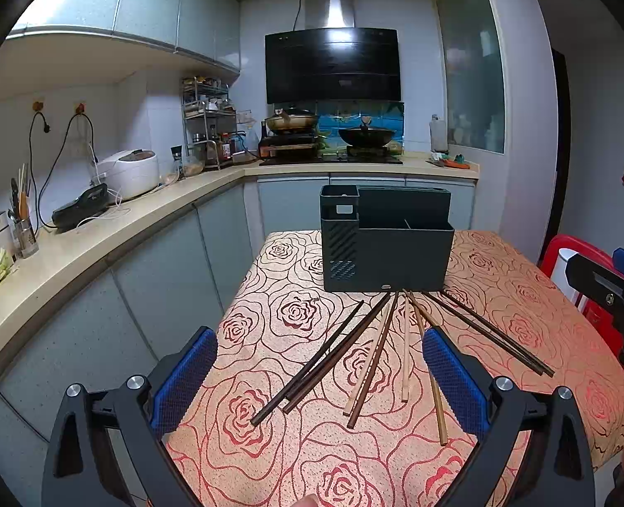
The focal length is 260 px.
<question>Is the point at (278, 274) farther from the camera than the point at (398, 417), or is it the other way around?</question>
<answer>the point at (278, 274)</answer>
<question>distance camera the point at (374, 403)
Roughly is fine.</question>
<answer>~23cm</answer>
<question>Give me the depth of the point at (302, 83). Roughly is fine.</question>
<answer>~134cm</answer>
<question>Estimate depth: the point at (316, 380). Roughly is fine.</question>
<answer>~26cm</answer>
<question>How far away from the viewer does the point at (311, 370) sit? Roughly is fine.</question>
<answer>~28cm</answer>
